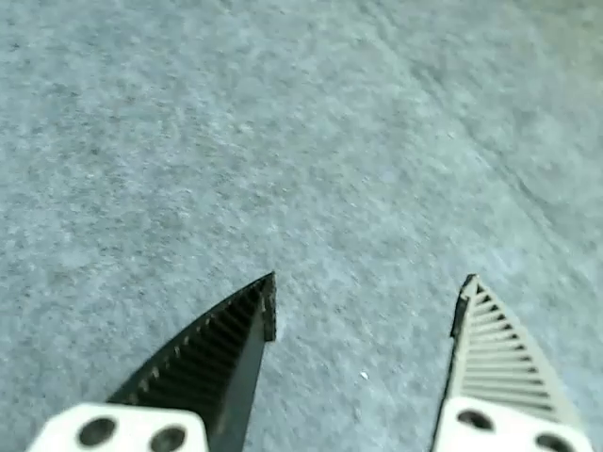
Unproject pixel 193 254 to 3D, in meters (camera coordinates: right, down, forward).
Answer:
(-0.044, 0.011, 0.175)

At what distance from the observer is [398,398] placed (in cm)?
17.1

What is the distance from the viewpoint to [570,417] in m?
0.077

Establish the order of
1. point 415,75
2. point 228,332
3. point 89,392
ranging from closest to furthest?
point 228,332 → point 89,392 → point 415,75

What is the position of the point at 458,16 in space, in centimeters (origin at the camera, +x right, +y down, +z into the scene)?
(7.1, -9.5, 19.4)

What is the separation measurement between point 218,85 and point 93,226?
80 mm

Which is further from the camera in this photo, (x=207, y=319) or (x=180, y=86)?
(x=180, y=86)

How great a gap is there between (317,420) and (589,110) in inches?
6.94

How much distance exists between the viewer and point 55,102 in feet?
0.602

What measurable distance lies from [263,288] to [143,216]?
80 millimetres

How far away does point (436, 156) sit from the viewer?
0.595 feet

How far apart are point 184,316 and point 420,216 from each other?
106mm

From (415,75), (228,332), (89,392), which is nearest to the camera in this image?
(228,332)

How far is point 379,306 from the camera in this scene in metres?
0.174

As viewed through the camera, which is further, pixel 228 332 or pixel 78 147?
pixel 78 147

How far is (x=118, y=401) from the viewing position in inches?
3.13

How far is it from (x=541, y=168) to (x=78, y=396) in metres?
0.211

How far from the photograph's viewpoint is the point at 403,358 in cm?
17.2

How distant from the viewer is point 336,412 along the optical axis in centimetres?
17.0

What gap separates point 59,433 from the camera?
0.069 meters

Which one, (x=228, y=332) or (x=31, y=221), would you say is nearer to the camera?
(x=228, y=332)

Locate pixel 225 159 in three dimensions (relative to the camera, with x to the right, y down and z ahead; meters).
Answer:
(-0.032, -0.029, 0.181)

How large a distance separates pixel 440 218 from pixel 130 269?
0.426 ft
